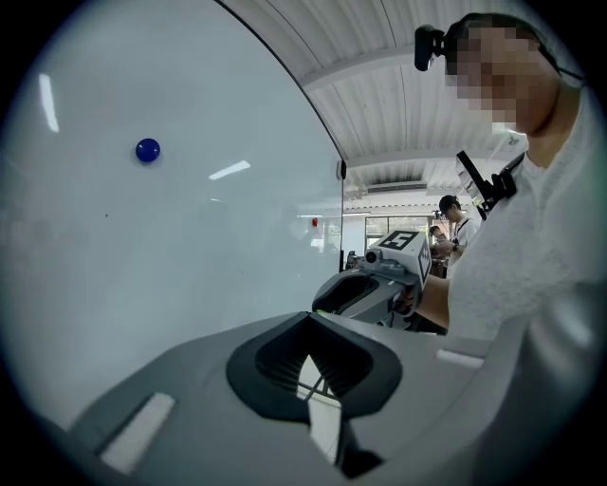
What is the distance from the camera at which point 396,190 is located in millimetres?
2998

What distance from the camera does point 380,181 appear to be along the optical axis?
3195 millimetres

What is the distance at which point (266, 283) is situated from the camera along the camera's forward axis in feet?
0.929

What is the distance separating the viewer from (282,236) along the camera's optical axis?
0.329 m

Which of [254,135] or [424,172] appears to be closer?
[254,135]

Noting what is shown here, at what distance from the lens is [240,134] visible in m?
0.209

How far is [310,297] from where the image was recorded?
0.462 metres

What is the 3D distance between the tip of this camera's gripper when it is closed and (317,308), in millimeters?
54

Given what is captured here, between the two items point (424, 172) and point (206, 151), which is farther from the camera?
point (424, 172)

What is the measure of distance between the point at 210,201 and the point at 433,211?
233.68 inches

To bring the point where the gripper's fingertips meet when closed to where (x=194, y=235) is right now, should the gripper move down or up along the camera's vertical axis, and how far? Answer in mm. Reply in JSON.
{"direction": "up", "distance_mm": 62}

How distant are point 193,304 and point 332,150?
79.7cm

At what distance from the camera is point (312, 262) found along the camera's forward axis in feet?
1.539

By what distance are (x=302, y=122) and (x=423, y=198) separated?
15.293 feet

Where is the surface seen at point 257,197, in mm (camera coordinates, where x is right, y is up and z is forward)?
(-91, 85, 260)

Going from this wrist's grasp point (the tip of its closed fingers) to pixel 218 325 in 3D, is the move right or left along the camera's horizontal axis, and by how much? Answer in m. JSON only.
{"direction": "left", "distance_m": 0.144}

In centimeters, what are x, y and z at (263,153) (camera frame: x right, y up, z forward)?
(-8.6, 18.4, 26.3)

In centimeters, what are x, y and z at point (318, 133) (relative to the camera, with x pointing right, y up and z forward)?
(5.4, 44.6, 50.3)

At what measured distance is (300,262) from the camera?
40.1 centimetres

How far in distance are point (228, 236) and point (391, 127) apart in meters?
2.523

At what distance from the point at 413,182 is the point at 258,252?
3866mm

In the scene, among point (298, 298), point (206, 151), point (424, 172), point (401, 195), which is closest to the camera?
point (206, 151)

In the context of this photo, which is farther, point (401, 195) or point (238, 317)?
point (401, 195)

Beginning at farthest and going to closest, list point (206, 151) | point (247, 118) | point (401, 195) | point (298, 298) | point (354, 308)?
point (401, 195) > point (298, 298) > point (247, 118) > point (206, 151) > point (354, 308)

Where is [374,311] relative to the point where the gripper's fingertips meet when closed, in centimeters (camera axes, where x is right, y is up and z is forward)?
(6.8, -2.3, 2.9)

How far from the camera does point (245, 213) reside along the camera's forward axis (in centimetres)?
23.7

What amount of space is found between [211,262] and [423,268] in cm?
30.4
